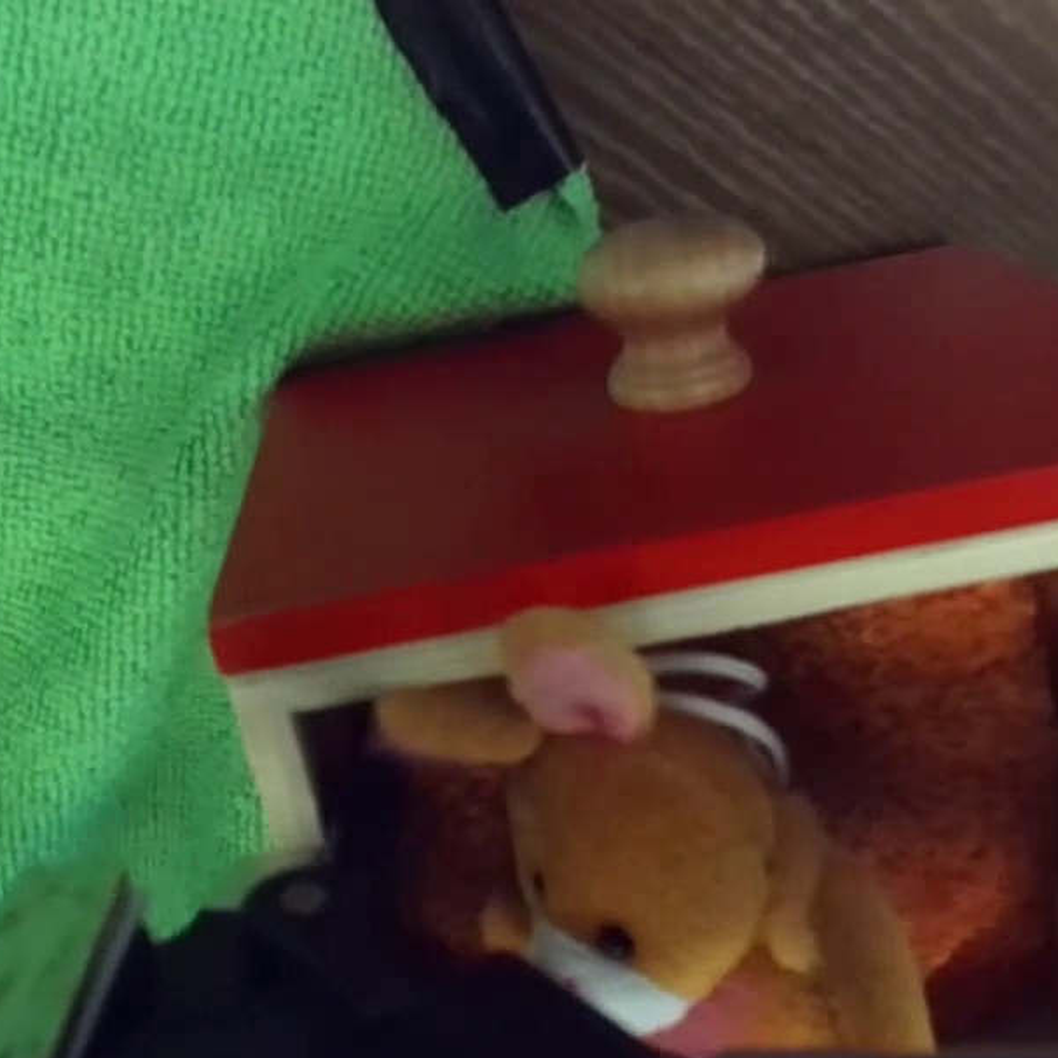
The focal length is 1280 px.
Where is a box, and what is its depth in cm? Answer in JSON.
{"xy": [971, 433], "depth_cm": 14.0}
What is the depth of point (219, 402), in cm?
21.3
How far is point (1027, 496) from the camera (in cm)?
12.9
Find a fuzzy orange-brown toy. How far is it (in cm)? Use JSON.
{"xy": [908, 700], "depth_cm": 17.3}
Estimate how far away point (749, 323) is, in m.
0.188
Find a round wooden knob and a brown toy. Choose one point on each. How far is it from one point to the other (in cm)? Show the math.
Round wooden knob: at (667, 273), depth ≈ 15.2 cm
Brown toy: at (692, 905), depth ≈ 14.3 cm
Offset in the image plane ≈ 7.3 cm
Depth offset = 15.2 − 14.3 = 0.9 cm
Straight-line distance = √(offset in the image plane² + depth offset²) = √(7.3² + 0.9²) = 7.4 cm
